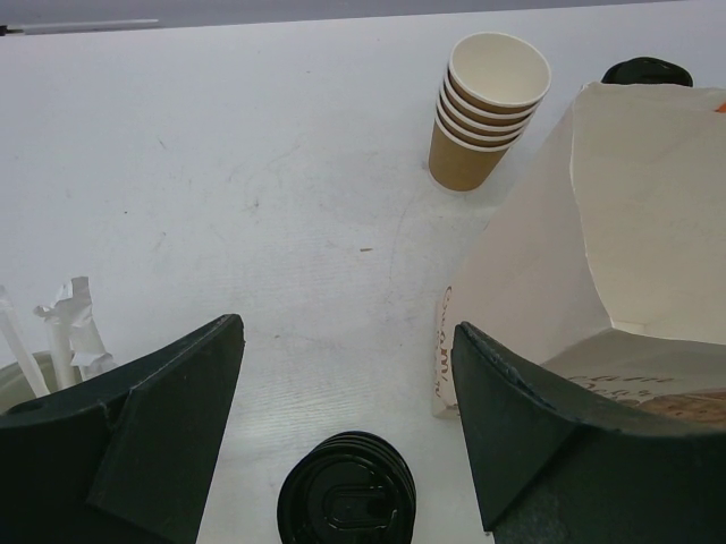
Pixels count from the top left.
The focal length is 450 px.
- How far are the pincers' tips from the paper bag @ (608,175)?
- 18.4 centimetres.
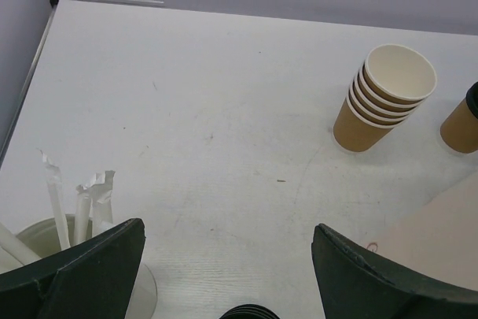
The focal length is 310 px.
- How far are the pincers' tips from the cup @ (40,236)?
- 18.8 centimetres.
